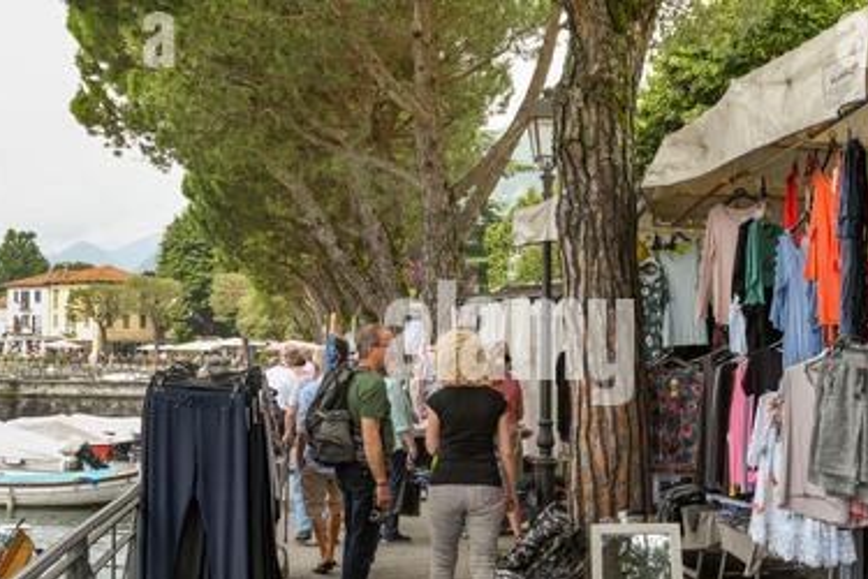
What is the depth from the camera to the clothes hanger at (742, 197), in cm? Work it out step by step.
Opposite edges: (726, 201), (759, 196)
Physical size across the line of sight ≈ 23.4 cm
Size in the image = √((759 − 726)² + (201 − 196)²) = 33 px
Focal length ≈ 1110 px
Distance = focal length × physical size ÷ size in the image = 1110 × 23.4 ÷ 33 = 787.1 cm
